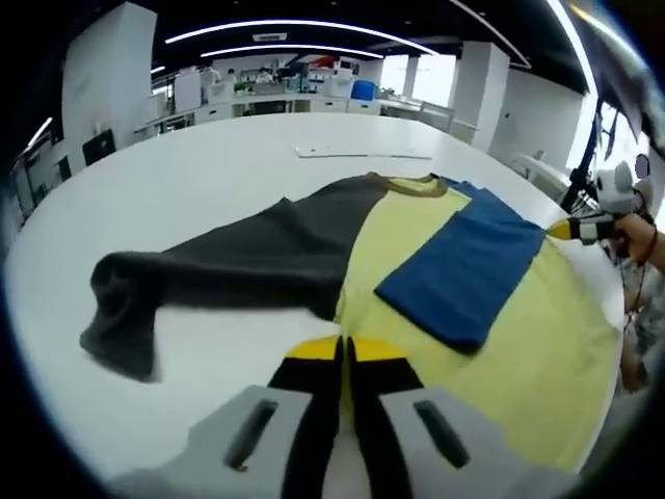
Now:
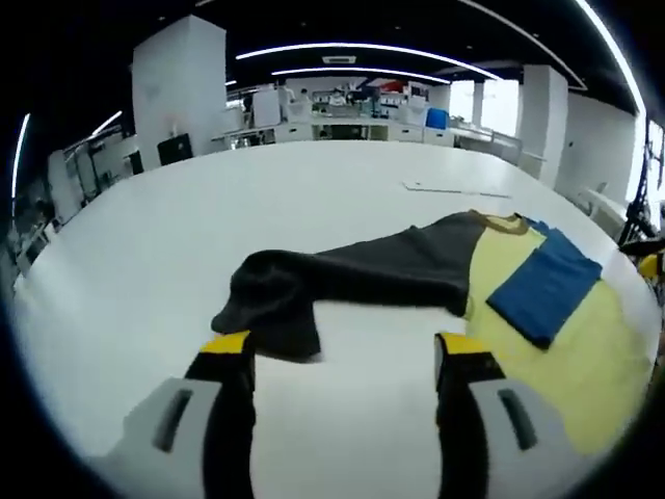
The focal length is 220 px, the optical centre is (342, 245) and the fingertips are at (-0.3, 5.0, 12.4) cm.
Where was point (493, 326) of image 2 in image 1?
[386, 328]
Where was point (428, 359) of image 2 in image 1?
[264, 375]
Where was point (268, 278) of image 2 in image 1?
[109, 287]
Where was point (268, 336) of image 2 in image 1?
[109, 355]
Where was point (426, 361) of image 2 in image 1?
[261, 378]
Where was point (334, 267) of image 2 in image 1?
[173, 267]
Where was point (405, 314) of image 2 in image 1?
[258, 319]
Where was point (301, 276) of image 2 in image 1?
[138, 281]
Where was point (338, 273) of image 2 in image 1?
[178, 274]
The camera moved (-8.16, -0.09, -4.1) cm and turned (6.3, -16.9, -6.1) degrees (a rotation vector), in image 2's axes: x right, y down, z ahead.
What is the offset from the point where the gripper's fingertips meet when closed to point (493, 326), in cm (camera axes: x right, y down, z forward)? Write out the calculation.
Match in image 1: (386, 328)
Lens distortion: too large to triangulate
Depth by eye ≈ 15.4 cm
Right of the camera ≈ 13.7 cm
Down from the camera ≈ 7.4 cm
From the fingertips = (right, down, depth) - fingertips = (13.7, 7.4, 15.4) - (-0.3, 5.0, 12.4) = (14.0, 2.4, 3.0) cm
If I closed now, would that point be between the fingertips? no
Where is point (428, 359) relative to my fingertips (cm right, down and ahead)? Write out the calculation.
Match in image 1: (264, 375)
Lens distortion: too large to triangulate
Depth by eye ≈ 14.1 cm
Right of the camera ≈ 6.6 cm
Down from the camera ≈ 8.6 cm
From the fingertips = (right, down, depth) - fingertips = (6.6, 8.6, 14.1) - (-0.3, 5.0, 12.4) = (6.9, 3.6, 1.7) cm
If I closed now, would that point be between the fingertips? no
